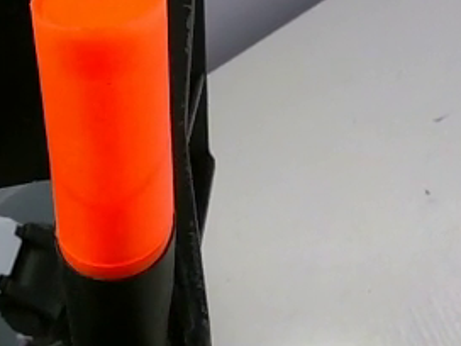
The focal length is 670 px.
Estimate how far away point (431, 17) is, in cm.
60.7
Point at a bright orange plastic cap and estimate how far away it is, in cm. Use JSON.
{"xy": [97, 12], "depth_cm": 7.6}
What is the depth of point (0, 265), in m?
0.546
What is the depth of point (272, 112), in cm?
67.4
